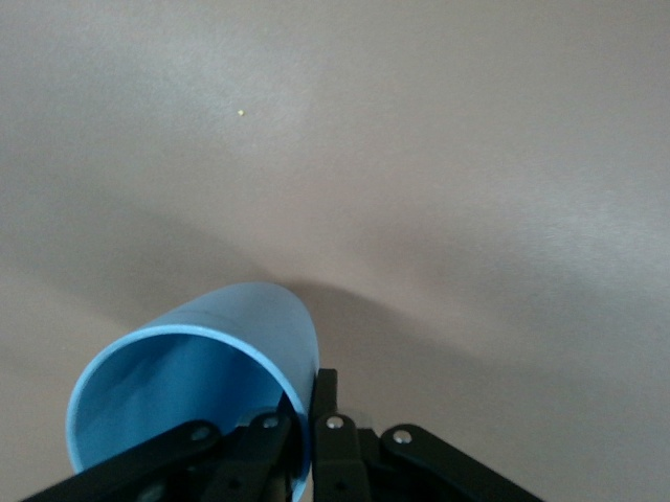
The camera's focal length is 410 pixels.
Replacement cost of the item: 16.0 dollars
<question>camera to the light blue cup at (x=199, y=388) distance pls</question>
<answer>Approx. 19.4cm</answer>
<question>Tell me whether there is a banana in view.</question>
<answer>No, there is no banana in view.</answer>
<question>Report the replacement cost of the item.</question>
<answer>The replacement cost of the item is 16.0 dollars.</answer>
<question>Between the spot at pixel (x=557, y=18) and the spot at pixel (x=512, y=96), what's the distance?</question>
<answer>Approx. 4.3cm</answer>
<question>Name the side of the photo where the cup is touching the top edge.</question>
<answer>None; the cup is near the bottom left.</answer>
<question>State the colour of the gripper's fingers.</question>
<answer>Black.</answer>
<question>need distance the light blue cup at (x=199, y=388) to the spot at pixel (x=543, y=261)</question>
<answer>Approx. 19.9cm</answer>
